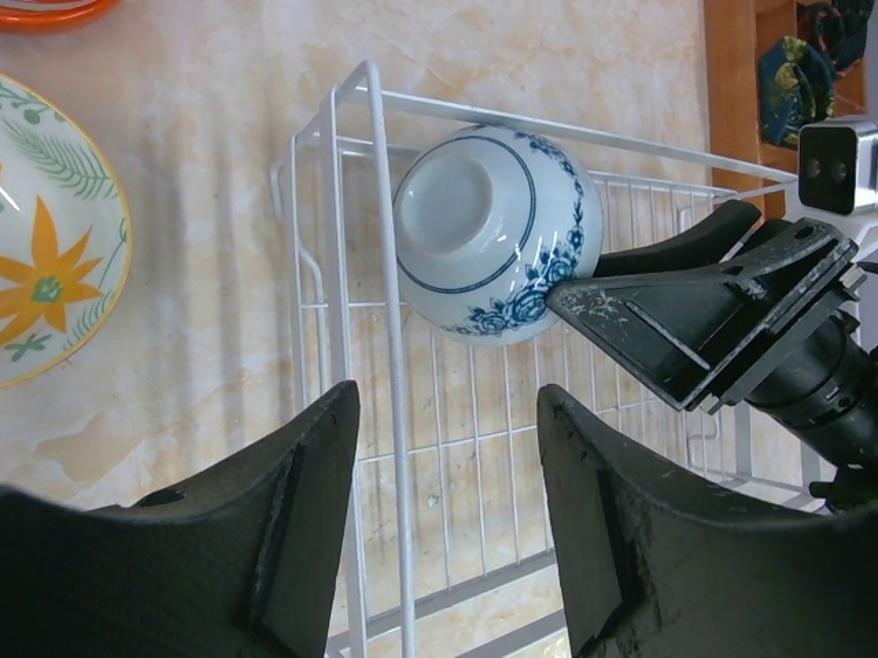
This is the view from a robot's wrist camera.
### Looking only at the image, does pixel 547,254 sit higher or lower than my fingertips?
higher

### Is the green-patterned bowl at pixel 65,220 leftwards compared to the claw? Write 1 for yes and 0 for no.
1

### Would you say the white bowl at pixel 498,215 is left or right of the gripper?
right

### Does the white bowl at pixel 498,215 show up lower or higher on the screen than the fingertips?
higher

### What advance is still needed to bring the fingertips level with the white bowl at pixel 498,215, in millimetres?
103mm

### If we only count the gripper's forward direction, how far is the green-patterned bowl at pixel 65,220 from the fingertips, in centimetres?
10.3cm

